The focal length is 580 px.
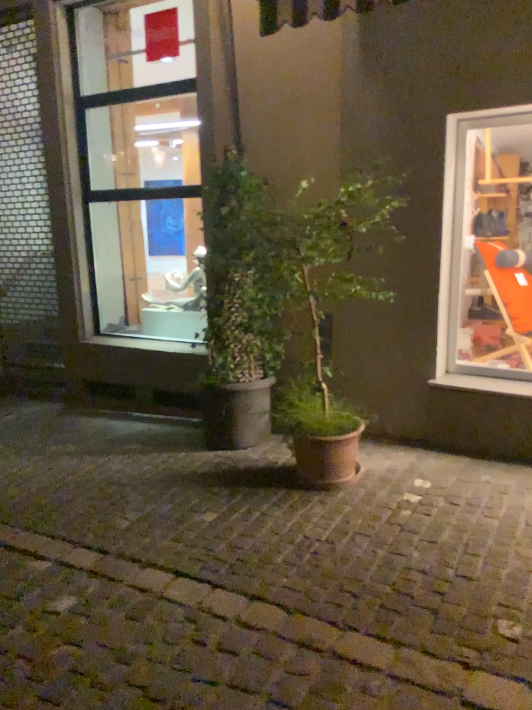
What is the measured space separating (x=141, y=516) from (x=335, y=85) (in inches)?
124

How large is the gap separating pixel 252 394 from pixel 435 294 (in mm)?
1468

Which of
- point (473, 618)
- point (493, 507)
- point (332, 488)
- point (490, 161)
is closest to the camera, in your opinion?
point (473, 618)

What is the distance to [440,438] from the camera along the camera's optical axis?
4.11 metres

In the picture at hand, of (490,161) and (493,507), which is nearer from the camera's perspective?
(493,507)

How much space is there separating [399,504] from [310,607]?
39.6 inches

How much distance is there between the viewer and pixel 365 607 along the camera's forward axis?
2484mm

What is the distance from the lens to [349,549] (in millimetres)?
2906

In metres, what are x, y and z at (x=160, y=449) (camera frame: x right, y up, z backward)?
(-0.78, -0.77, -4.38)

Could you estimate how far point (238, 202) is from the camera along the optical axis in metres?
4.00

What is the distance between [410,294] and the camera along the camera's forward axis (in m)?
4.12

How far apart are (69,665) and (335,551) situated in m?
1.30

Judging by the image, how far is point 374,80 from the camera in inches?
155

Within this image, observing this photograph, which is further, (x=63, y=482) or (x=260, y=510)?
(x=63, y=482)

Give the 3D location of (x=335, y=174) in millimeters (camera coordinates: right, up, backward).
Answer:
(509, 1246, -4211)

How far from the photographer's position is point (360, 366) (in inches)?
173

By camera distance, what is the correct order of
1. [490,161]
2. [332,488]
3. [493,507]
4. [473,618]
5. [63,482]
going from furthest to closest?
[490,161], [63,482], [332,488], [493,507], [473,618]

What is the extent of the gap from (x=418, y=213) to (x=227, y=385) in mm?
1808

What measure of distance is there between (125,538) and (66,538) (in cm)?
34

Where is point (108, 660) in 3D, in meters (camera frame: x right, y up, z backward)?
(-0.61, -1.22, -2.28)

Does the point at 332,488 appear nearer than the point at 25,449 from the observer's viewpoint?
Yes

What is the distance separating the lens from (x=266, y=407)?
4125mm

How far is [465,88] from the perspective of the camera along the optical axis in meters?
3.66
